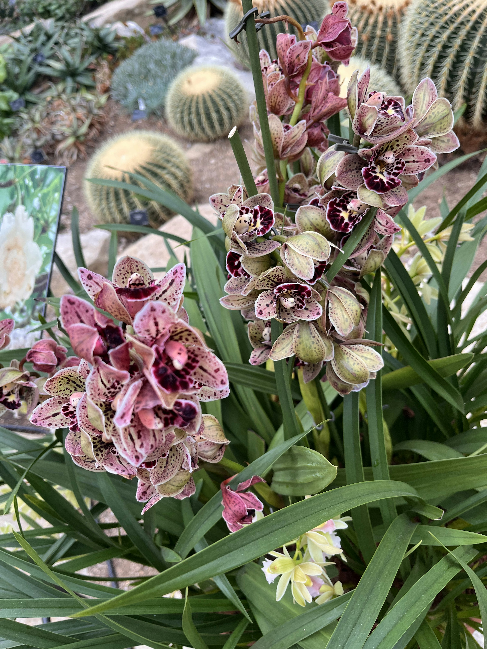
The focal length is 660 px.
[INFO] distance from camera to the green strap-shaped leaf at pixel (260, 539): 0.491 m
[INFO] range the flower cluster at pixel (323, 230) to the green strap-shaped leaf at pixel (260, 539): 0.245 m
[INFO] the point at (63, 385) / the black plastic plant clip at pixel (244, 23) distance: 0.301 m
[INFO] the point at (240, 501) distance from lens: 0.550 m
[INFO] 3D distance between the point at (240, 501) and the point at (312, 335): 0.152 m
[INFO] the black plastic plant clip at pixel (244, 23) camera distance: 0.488 m
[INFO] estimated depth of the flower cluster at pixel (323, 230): 0.535 m
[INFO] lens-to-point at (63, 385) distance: 0.492 m
